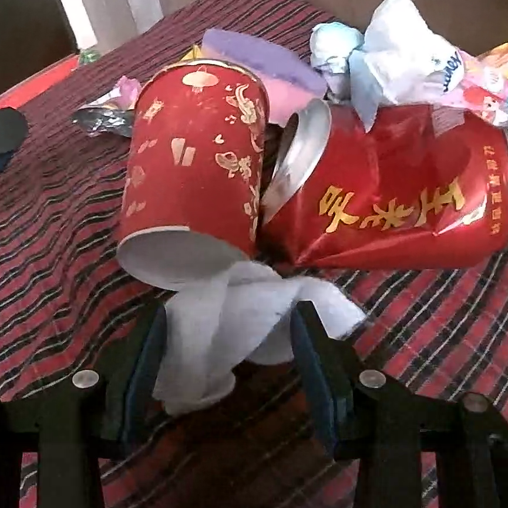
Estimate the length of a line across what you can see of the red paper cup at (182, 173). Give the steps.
Physical size: about 4.7 cm
Edge pixels: (127, 168), (259, 181)
Apparent size = sqrt((259 - 127)^2 + (181 - 168)^2) = 133 px
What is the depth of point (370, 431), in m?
0.061
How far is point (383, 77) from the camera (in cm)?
13.2
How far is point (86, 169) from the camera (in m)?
0.217
